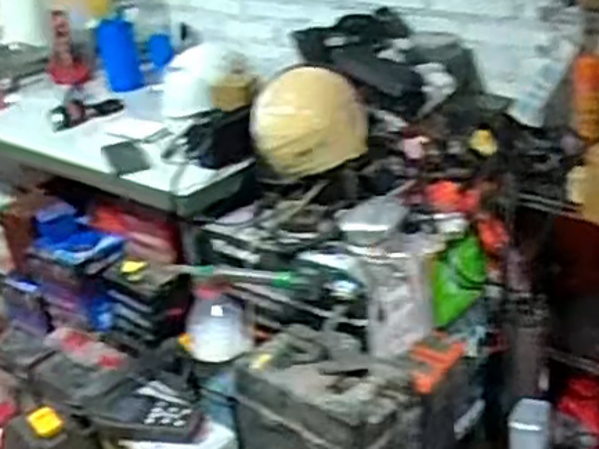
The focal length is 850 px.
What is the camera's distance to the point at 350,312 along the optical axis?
4.792 feet

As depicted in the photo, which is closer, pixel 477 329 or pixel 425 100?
pixel 477 329

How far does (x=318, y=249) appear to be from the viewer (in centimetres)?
154.1

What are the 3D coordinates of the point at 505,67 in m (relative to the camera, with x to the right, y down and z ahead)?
(0.473, -0.361, 1.960)

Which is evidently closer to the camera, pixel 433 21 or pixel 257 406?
pixel 257 406

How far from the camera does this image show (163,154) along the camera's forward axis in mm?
1861

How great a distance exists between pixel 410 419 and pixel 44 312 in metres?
1.154

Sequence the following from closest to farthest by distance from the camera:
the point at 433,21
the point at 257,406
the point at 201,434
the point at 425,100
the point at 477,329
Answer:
the point at 257,406 → the point at 201,434 → the point at 477,329 → the point at 425,100 → the point at 433,21

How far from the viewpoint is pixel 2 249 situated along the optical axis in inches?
96.88

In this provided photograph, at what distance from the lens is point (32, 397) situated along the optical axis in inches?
72.36

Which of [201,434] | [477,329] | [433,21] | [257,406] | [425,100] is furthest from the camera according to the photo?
[433,21]

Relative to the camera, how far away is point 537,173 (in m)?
1.709

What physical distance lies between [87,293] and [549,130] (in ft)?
3.543

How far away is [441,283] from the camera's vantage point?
160.6 cm

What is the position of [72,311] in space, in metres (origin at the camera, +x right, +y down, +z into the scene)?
(-0.547, 0.211, 2.049)

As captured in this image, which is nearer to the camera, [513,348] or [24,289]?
[513,348]

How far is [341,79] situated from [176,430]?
0.799m

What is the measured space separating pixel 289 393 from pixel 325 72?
0.737 meters

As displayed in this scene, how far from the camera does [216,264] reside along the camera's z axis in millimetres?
1557

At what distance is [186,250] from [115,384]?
28.3 cm

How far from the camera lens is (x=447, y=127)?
185.9 centimetres

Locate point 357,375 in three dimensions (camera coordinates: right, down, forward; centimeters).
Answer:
(9.4, 24.6, 137.5)

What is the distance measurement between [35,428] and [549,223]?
3.508 feet
